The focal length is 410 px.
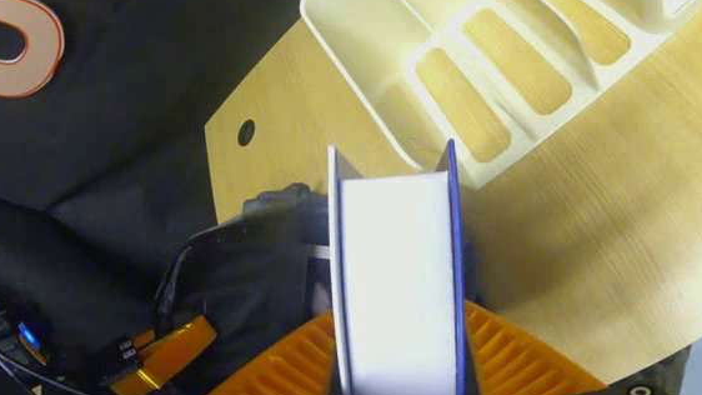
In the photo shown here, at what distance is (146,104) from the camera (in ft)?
2.35

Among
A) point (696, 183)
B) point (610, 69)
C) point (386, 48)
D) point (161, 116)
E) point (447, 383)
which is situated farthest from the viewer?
point (161, 116)

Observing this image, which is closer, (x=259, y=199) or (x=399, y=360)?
(x=399, y=360)

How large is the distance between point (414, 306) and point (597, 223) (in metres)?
0.28

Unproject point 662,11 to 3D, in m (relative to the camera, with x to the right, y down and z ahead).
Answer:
(0.269, -0.172, 0.230)

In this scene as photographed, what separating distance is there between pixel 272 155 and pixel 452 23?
37.4cm

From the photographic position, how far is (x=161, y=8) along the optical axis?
1.732ft

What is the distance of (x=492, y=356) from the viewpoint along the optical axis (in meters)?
0.11

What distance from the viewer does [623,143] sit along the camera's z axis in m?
0.29

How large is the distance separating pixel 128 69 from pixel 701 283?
2.848ft

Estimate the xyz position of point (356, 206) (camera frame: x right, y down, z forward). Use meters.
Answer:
(0.002, 0.003, 0.117)

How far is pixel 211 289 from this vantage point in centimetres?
25.3

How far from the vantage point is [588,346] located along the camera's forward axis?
292 mm

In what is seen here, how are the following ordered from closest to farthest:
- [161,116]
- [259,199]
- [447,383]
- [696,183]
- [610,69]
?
[447,383], [696,183], [610,69], [259,199], [161,116]

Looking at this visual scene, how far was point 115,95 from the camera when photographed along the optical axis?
656 millimetres

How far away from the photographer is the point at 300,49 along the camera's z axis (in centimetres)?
66.2

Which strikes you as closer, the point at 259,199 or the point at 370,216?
the point at 370,216

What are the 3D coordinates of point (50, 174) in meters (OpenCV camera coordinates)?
(-0.712, -0.028, 0.747)

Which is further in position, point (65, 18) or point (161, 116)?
point (161, 116)

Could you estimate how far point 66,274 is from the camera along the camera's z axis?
29.21 inches

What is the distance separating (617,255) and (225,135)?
2.366 ft

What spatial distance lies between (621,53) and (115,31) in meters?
0.71

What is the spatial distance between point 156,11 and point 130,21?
50 millimetres
